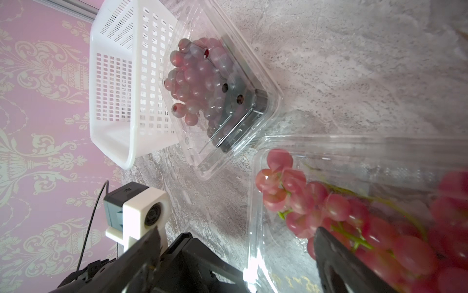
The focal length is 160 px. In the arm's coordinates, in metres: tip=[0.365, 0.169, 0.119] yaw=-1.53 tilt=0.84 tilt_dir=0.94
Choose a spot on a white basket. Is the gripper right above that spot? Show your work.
White basket: at (135, 122)
Going straight down, the gripper lands at: (302, 196)
Gap right in the image ~ -0.180 m
Gap up in the image ~ 0.078 m
Image right, in the arm's axes = (cos(yaw), sin(yaw)) = (cos(-1.53), sin(-1.53)) = (0.041, -0.999)
Image up, in the arm's axes = (-sin(yaw), cos(yaw)) = (0.999, 0.041)
Move = gap right * image right + gap up * image up = -0.180 * (0.041, -0.999) + 0.078 * (0.999, 0.041) = (0.071, 0.183) m
New position = tip + move = (0.365, 0.169) + (0.071, 0.183) = (0.436, 0.352) m
Length of the move = sqrt(0.071**2 + 0.183**2) = 0.196 m
Lined up (within 0.02 m)? 0.196 >= 0.02, so no
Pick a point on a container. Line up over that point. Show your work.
Container: at (405, 176)
Going straight down, the gripper lands at: (302, 196)
Gap right in the image ~ 0.078 m
Gap up in the image ~ 0.029 m
Image right, in the arm's axes = (cos(yaw), sin(yaw)) = (cos(-1.53), sin(-1.53)) = (0.041, -0.999)
Image up, in the arm's axes = (-sin(yaw), cos(yaw)) = (0.999, 0.041)
Move = gap right * image right + gap up * image up = 0.078 * (0.041, -0.999) + 0.029 * (0.999, 0.041) = (0.032, -0.077) m
New position = tip + move = (0.365, 0.169) + (0.032, -0.077) = (0.397, 0.092) m
Length of the move = sqrt(0.032**2 + (-0.077)**2) = 0.083 m
Already lined up (within 0.02 m)? 0.083 >= 0.02, so no
